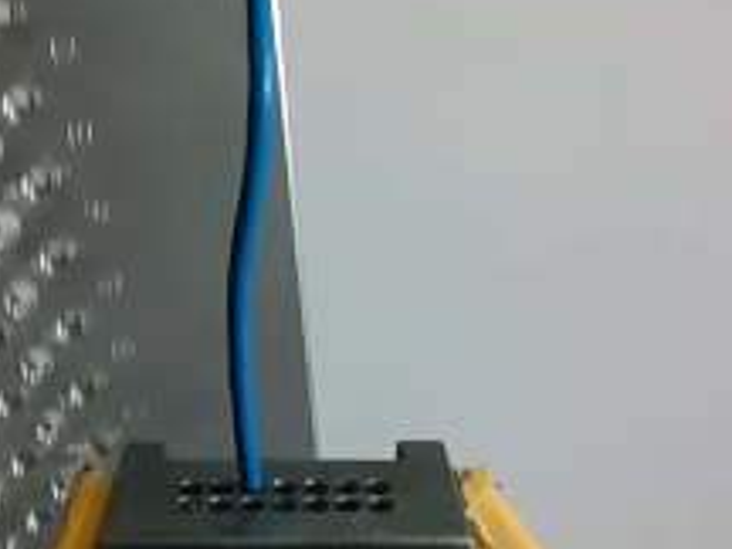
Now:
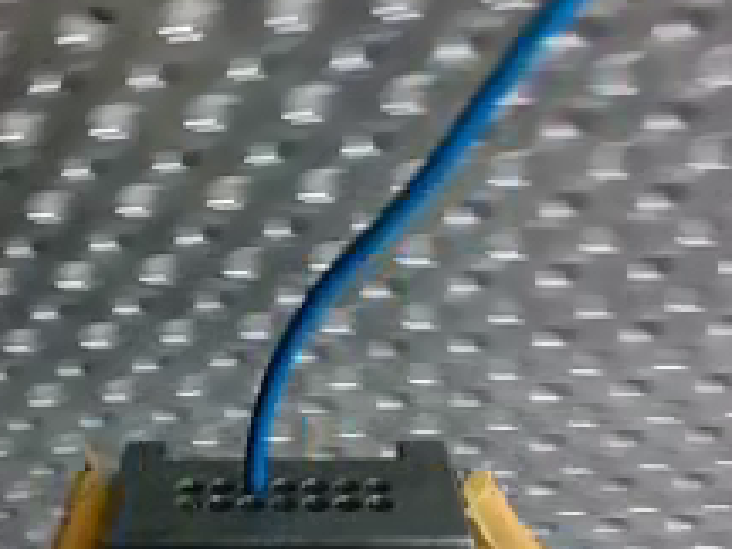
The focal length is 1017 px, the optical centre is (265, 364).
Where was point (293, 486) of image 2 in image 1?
on the gripper
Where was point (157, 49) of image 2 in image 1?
out of view
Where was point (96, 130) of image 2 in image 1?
out of view
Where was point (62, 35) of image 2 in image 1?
out of view
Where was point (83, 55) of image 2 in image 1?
out of view
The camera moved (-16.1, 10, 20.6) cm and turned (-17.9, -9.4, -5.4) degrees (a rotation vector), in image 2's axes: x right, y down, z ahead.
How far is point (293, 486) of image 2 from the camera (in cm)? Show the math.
In image 1: it moves with the camera, so can't triangulate
Depth ≈ 11.9 cm
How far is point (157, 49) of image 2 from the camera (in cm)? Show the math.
In image 1: out of view, so can't triangulate
Depth ≈ 19.6 cm
